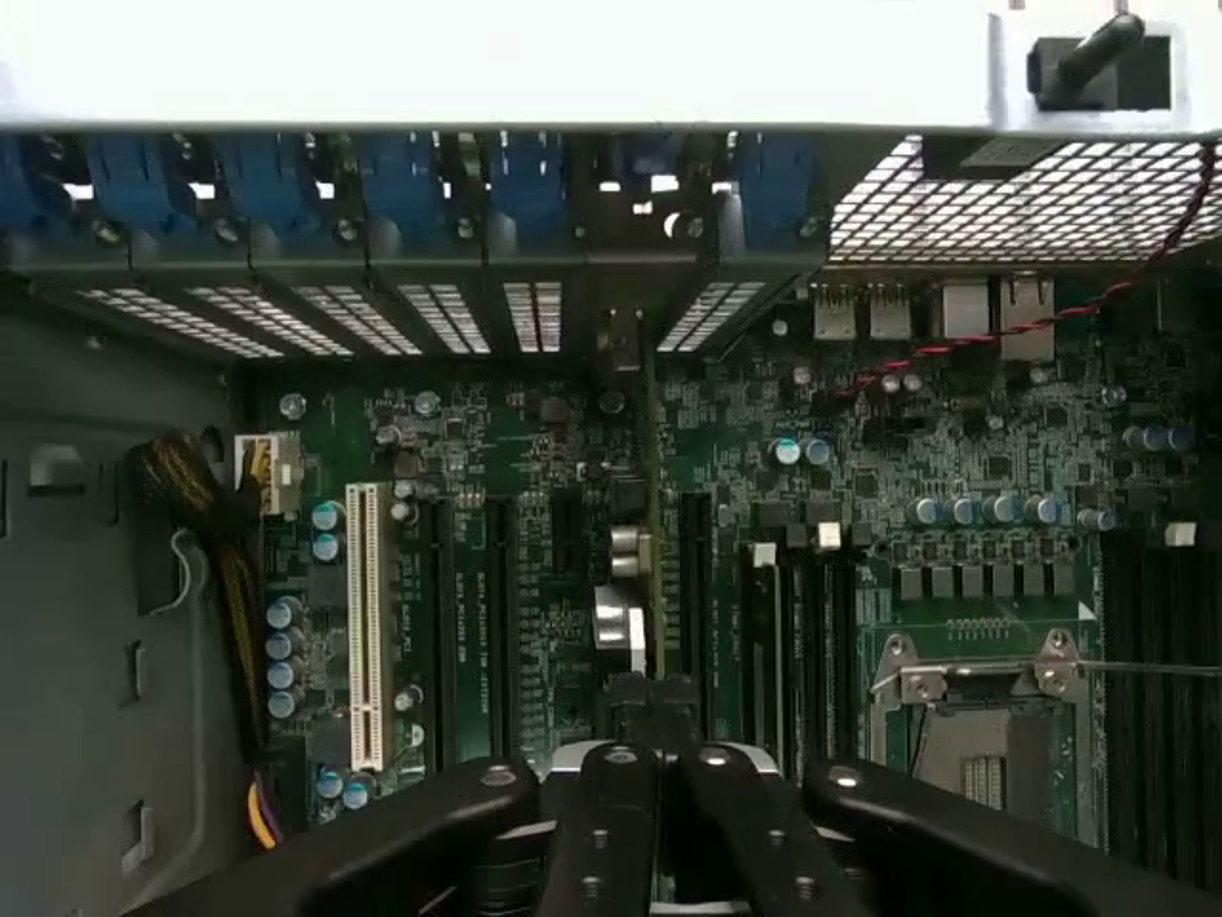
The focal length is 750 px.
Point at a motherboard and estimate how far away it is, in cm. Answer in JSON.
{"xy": [867, 562], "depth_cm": 24.7}
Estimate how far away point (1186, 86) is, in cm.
9.8
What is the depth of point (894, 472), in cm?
24.8
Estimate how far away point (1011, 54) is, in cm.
9.7
